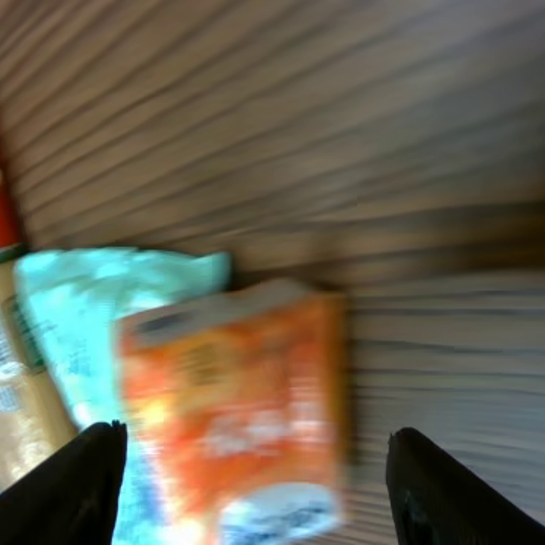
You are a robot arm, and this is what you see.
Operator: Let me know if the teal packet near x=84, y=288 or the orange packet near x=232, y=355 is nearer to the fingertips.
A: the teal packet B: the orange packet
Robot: B
